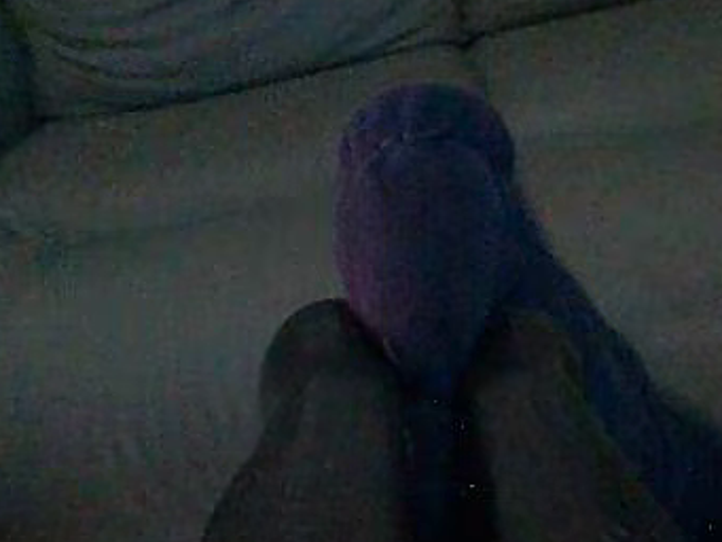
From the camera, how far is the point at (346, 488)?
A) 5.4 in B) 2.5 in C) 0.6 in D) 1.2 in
B
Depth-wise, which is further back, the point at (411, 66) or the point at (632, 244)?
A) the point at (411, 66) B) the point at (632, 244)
A
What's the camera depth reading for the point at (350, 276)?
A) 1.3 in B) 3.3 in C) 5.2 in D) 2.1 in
B
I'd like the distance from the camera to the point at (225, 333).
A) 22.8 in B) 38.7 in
A
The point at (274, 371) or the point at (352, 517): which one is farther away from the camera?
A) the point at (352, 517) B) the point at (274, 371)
B
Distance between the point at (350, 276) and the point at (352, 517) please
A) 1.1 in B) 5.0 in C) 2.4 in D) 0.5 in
A
